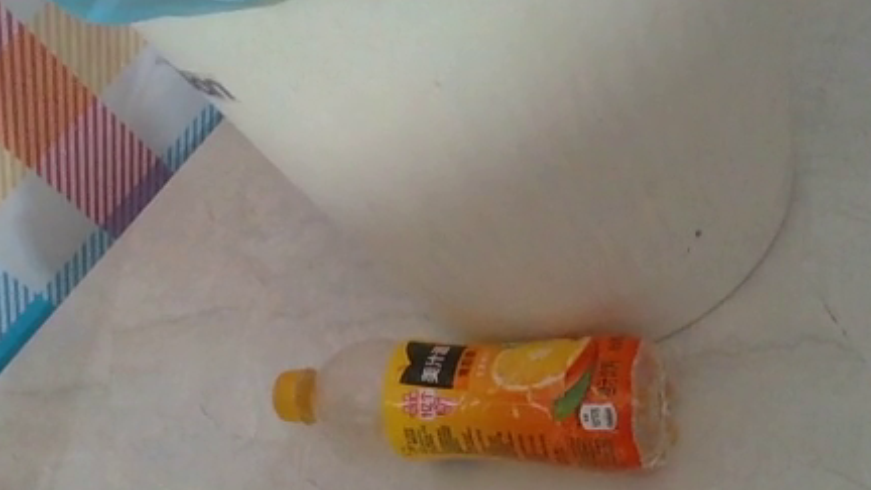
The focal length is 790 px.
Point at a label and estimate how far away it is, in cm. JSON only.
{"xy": [549, 402], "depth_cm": 34.2}
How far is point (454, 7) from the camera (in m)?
0.22
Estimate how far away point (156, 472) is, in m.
0.53
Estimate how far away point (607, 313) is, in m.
0.36
